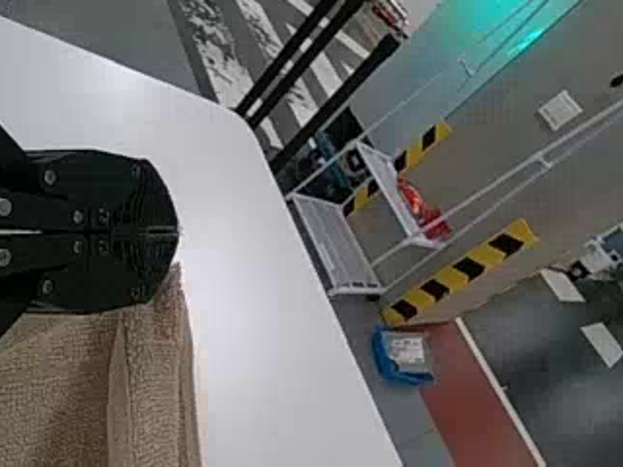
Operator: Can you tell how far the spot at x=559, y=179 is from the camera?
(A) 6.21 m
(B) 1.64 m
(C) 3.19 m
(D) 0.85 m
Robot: (B)
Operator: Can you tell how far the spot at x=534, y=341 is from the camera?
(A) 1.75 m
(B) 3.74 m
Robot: (B)
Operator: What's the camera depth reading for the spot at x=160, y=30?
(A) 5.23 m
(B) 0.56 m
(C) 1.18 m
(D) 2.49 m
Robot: (D)
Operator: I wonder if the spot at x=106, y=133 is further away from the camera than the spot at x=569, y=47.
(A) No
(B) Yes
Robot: (A)
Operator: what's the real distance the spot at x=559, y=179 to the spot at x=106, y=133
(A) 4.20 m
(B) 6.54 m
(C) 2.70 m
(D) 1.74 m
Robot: (D)
